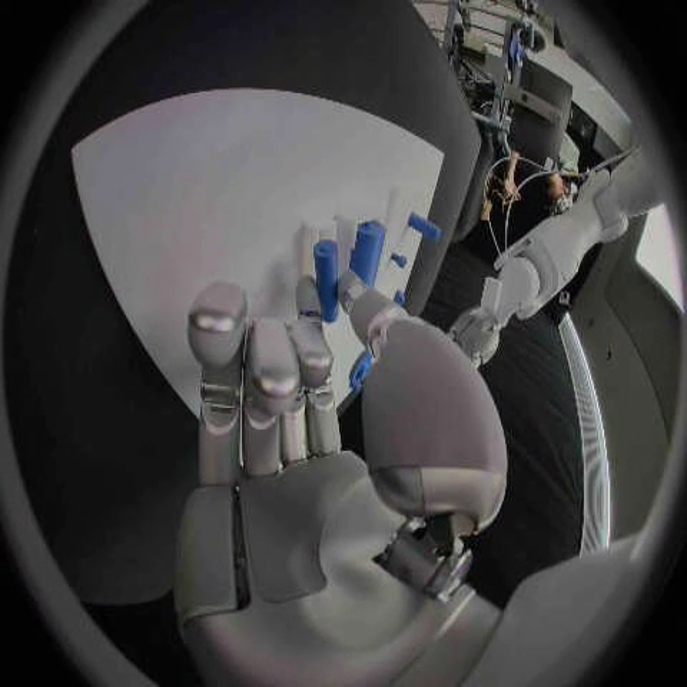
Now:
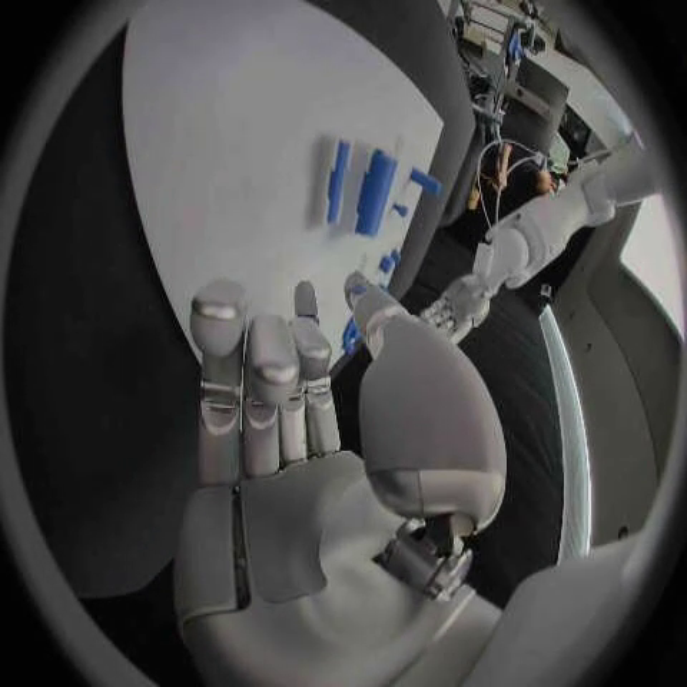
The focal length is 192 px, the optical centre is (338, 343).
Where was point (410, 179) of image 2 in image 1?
[408, 226]
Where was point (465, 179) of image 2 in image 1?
[476, 193]
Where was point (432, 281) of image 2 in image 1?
[448, 296]
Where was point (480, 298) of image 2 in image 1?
[489, 332]
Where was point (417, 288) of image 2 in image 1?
[431, 306]
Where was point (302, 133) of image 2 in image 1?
[282, 231]
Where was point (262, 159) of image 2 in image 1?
[245, 269]
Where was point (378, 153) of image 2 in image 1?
[364, 227]
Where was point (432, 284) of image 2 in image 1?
[447, 300]
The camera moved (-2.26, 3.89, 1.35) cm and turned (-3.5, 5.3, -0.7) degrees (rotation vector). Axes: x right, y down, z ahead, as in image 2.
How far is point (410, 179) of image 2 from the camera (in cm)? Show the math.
In image 1: (408, 226)
Lens distortion: too large to triangulate
Depth by eye ≈ 21.5 cm
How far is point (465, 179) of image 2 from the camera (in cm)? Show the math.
In image 1: (476, 193)
Lens distortion: too large to triangulate
Depth by eye ≈ 100.4 cm
